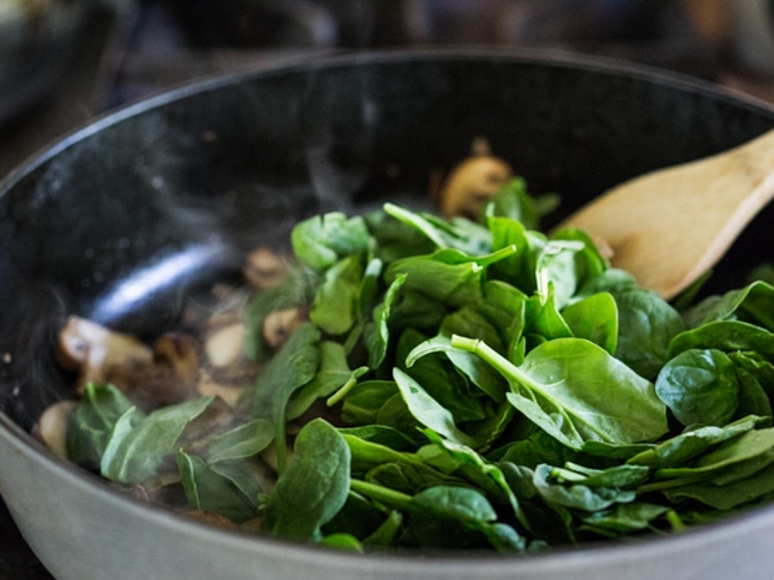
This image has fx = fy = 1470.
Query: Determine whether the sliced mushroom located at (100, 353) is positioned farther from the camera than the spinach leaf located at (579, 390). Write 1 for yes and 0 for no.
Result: 1
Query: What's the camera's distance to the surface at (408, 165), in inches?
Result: 22 inches from the camera.
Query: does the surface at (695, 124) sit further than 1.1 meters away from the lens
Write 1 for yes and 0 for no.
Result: 0
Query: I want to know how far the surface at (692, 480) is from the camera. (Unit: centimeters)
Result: Close to 39 centimeters.
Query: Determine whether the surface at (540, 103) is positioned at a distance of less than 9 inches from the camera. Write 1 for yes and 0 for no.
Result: 0
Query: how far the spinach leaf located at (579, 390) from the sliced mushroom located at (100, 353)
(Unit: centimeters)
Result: They're about 18 centimeters apart.
